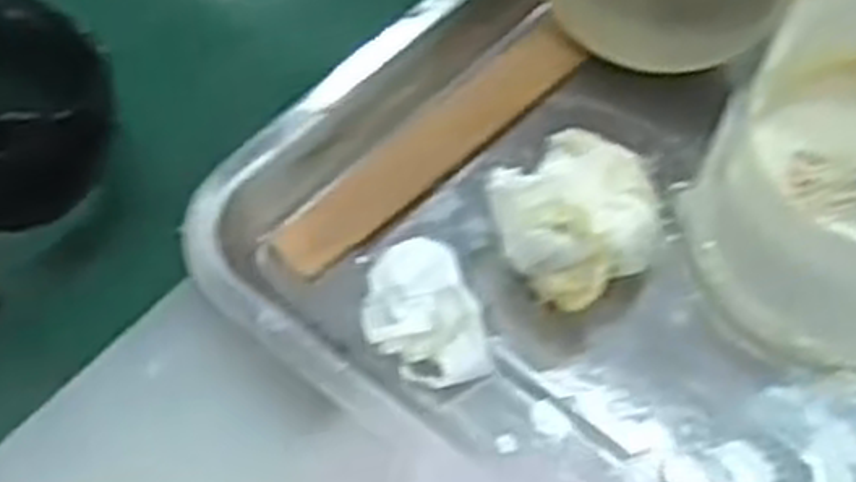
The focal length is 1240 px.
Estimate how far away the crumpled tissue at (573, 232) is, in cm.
40.6
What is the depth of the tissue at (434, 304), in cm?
39.8
